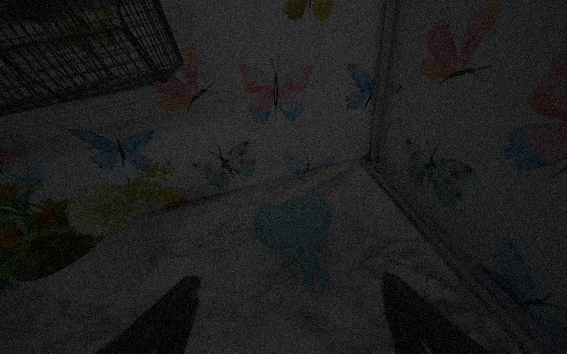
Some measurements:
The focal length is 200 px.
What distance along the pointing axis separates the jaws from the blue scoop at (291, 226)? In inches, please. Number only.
8.7
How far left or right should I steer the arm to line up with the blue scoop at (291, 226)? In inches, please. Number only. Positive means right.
+0.4
